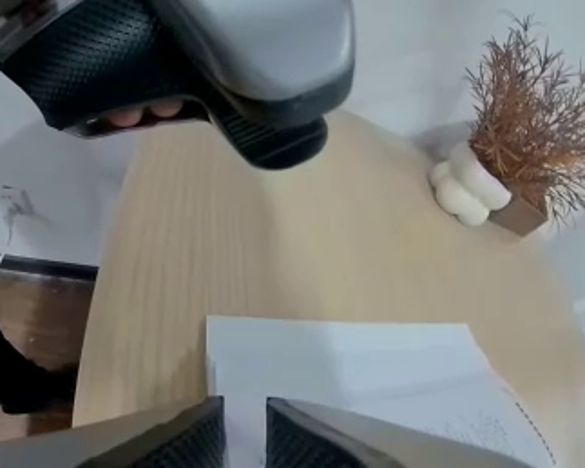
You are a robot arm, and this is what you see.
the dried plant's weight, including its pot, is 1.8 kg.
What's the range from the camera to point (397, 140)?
~47.0 cm

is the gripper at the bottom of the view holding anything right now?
no, it doesn't seem to be holding anything.

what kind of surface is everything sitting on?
a light wood table

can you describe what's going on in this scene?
a light wood table has a stack of white paper or an open pad on it, with a dried reddish-brown plant and a rounded white object near the far edge. a grey and black handheld device is being held up at the top left, with a couple of fingertips showing. there's a pale wall behind and a bit of dark brown floor at the lower left.

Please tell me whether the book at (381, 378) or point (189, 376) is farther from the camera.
the book at (381, 378)

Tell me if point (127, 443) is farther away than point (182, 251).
no

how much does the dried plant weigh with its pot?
it weighs 1.8 kg with its pot.

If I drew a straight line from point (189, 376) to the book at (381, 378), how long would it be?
~12.2 cm

